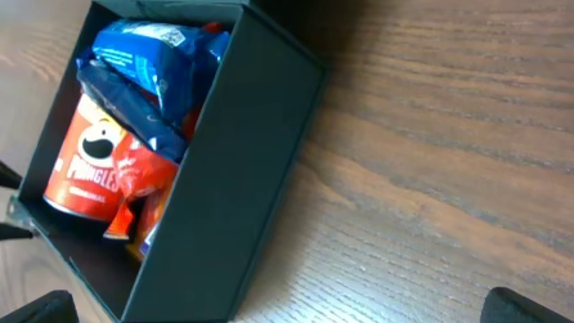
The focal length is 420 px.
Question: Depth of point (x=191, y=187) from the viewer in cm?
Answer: roughly 21.6 cm

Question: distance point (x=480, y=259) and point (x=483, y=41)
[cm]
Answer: roughly 10.9 cm

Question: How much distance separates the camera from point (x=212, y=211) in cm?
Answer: roughly 23.1 cm

